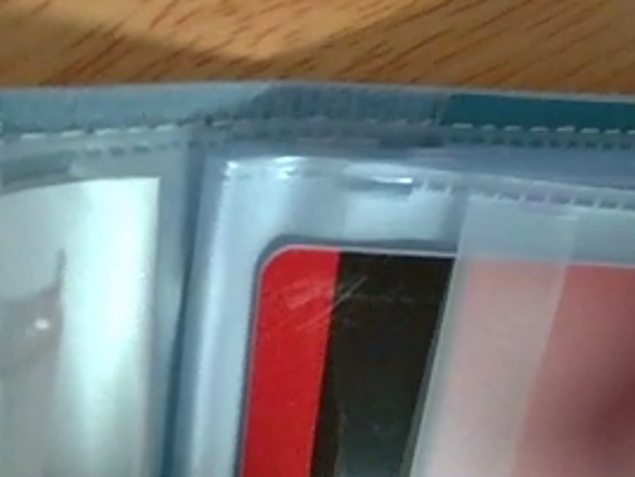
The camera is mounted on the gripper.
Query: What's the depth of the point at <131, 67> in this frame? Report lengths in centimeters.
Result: About 7 cm
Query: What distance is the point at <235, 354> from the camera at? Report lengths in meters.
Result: About 0.08 m
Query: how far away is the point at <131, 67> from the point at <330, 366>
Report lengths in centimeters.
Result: About 3 cm
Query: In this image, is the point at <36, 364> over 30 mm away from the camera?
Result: Yes
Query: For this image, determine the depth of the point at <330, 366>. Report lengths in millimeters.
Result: About 80 mm
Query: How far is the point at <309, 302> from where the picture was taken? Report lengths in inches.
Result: About 3 in
